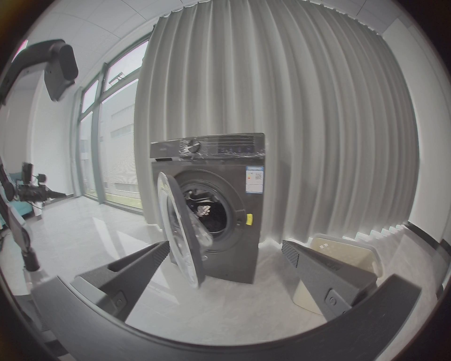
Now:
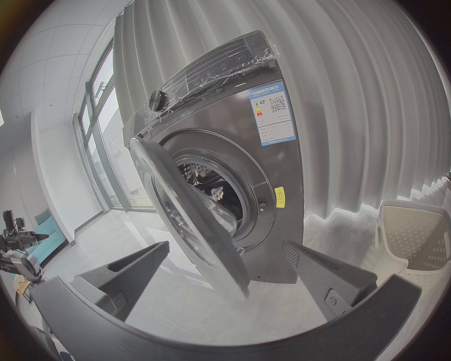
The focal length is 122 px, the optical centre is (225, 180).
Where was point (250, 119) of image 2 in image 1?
[243, 179]
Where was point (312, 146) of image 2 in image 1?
[278, 191]
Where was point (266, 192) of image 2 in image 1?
[242, 215]
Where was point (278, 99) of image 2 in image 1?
[259, 174]
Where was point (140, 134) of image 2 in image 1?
[170, 158]
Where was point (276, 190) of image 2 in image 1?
[248, 214]
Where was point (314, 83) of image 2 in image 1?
[289, 150]
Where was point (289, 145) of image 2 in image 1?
[259, 195]
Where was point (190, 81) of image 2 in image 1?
[219, 147]
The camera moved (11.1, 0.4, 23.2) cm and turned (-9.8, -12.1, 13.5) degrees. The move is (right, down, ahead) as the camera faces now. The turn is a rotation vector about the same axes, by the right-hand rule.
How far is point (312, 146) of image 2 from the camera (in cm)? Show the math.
In image 1: (278, 191)
Lens distortion: too large to triangulate
Depth ≈ 55.9 cm
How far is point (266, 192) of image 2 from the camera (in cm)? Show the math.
In image 1: (242, 215)
Lens distortion: small
Corrected for the turn = (242, 215) rotated by (9.8, 12.1, -13.5) degrees = (274, 187)
Shift in x = 274 - 266 = 8 px, too small to triangulate
Depth ≈ 27.3 cm
